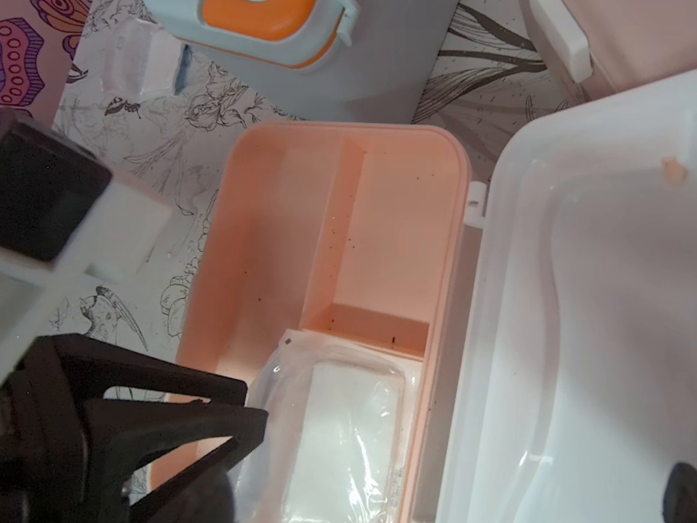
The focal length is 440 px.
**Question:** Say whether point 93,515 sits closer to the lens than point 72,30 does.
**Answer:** yes

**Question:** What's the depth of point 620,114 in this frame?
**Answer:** approx. 14.5 cm

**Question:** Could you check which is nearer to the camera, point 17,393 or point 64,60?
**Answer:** point 17,393

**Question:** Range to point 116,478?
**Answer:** approx. 16.0 cm

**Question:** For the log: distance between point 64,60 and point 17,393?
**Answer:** approx. 71.3 cm

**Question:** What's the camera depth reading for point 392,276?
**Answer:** approx. 24.7 cm

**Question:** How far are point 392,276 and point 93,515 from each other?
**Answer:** approx. 15.0 cm

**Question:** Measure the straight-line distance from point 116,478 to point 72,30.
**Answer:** approx. 75.9 cm

